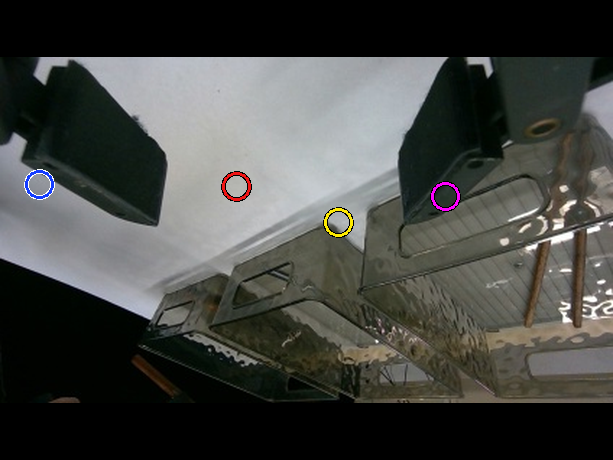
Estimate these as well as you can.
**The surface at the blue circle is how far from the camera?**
roughly 30.9 cm

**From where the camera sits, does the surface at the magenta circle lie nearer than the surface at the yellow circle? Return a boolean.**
true

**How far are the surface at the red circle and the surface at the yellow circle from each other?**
roughly 9.3 cm

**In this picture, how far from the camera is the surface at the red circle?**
roughly 26.3 cm

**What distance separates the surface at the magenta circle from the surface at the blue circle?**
roughly 38.1 cm

